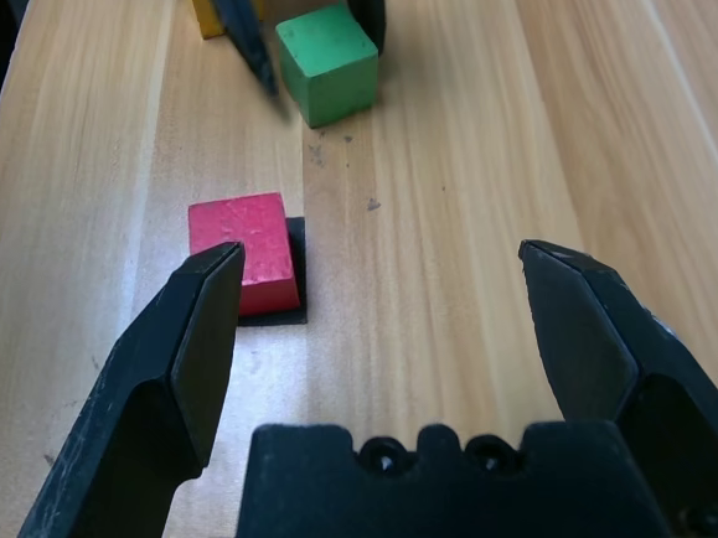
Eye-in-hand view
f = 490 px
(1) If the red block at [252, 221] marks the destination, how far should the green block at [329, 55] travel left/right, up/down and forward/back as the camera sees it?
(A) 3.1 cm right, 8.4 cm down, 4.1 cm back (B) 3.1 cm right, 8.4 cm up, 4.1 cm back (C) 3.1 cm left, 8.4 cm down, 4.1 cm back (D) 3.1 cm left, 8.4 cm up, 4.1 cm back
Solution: C
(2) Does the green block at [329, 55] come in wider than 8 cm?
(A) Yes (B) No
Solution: B
